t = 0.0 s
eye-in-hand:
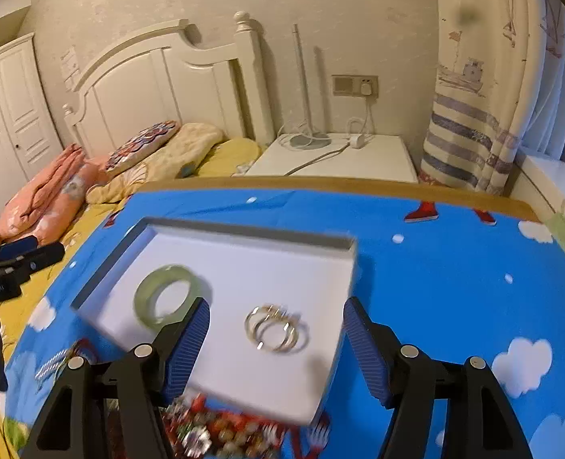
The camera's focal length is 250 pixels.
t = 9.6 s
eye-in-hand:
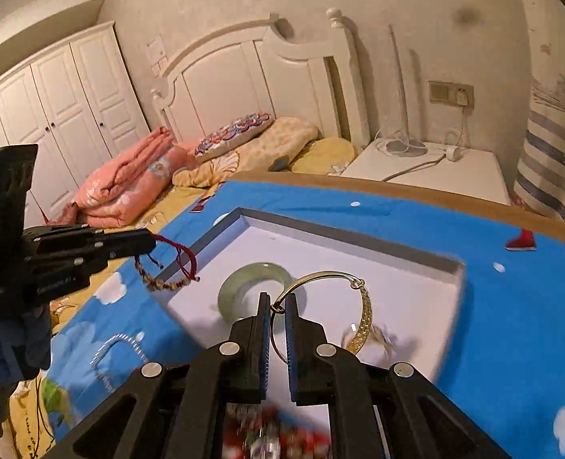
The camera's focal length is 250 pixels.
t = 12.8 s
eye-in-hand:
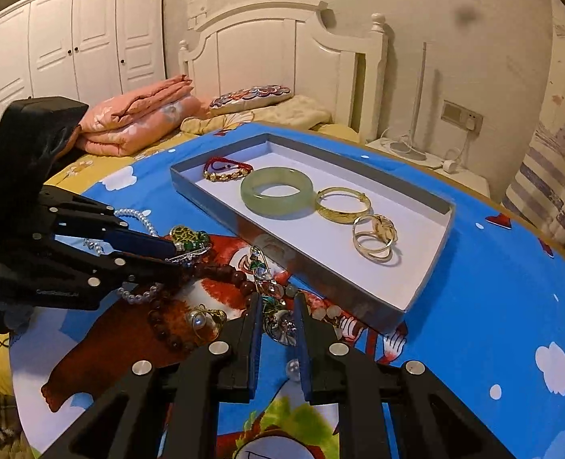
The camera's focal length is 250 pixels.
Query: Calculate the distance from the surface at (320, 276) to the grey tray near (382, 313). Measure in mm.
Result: My estimate is 49 mm.
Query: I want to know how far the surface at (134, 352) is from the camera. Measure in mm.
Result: Somewhere near 131 mm.
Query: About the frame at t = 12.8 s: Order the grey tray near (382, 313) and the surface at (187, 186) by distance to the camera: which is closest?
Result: The grey tray near (382, 313) is in front.
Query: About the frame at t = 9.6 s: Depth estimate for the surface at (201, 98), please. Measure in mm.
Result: Looks like 1317 mm.
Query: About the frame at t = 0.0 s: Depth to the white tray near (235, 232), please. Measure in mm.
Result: 276 mm, roughly.
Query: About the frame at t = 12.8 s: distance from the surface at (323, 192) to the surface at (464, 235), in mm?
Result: About 174 mm.
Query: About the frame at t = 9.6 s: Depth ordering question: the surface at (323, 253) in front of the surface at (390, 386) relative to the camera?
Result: nope
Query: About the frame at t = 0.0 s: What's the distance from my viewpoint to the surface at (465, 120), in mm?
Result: 470 mm or so.
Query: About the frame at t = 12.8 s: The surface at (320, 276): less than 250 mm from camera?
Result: yep
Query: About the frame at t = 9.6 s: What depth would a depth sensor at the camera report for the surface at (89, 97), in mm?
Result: About 1411 mm.
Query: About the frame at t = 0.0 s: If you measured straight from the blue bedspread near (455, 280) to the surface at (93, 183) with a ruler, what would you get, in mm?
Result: Around 1357 mm, point to point.
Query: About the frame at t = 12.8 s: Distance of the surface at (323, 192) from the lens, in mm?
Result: It's 271 mm away.
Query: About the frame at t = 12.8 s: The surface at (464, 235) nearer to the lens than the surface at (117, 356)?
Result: nope
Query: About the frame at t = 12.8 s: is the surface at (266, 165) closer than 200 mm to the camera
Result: nope
